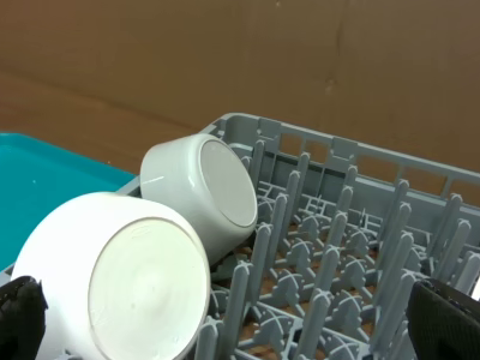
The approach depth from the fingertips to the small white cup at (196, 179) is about 19.1 centimeters.
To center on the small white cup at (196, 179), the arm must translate left.
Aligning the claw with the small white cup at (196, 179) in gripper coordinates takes 2.4 centimeters left and 6.9 centimeters down.
